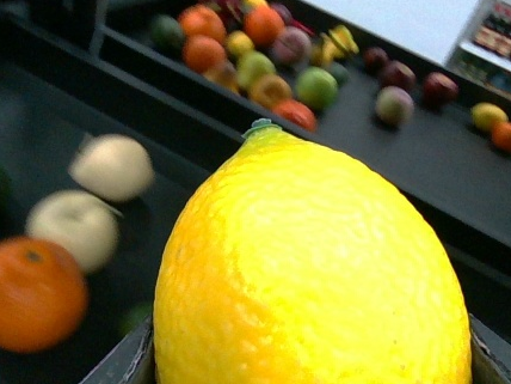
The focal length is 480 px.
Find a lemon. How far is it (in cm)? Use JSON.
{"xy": [314, 328], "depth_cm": 7.0}
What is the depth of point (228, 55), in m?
1.035
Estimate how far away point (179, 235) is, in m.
0.086
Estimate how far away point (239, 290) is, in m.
0.072
